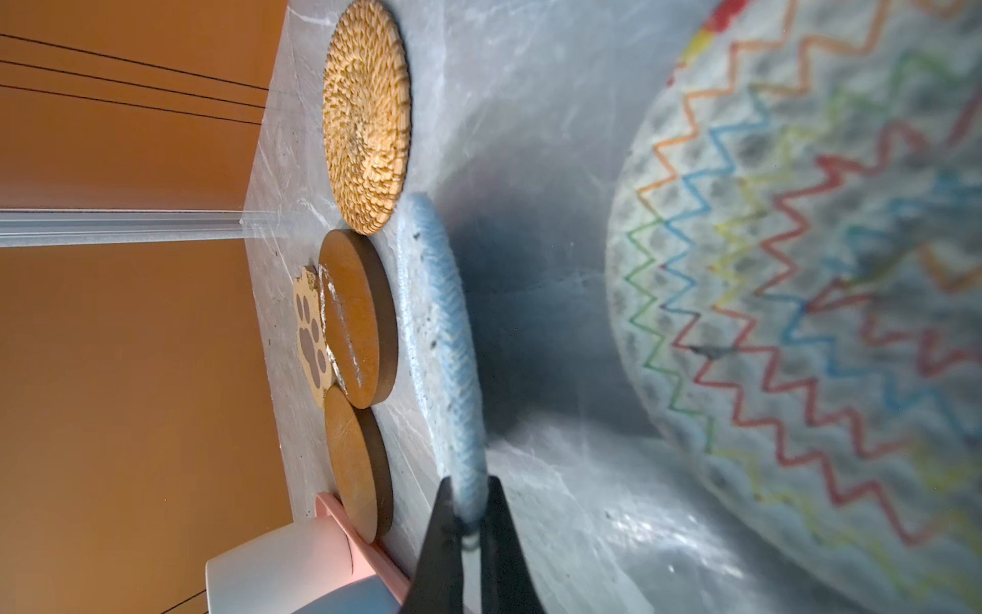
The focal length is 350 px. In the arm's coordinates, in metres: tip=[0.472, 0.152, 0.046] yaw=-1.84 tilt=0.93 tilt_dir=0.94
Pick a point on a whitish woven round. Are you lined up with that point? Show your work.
Whitish woven round: pixel (366, 75)
Going straight down, the gripper lands at: (547, 450)
Error right in the image ≈ -0.111 m
Error up in the image ≈ 0.136 m
Image right, in the arm's axes = (cos(yaw), sin(yaw)) = (cos(-1.84), sin(-1.84)) = (-0.266, -0.964)
Image up, in the arm's axes = (-sin(yaw), cos(yaw)) = (0.964, -0.266)
Move = error right * image right + error up * image up = -0.111 * (-0.266, -0.964) + 0.136 * (0.964, -0.266) = (0.161, 0.071) m
Goal = tip + move = (0.472, 0.152) + (0.161, 0.071) = (0.633, 0.223) m
Distance to move = sqrt(0.161^2 + 0.071^2) = 0.176 m
Lined up (within 0.02 m)? 0.176 >= 0.02, so no
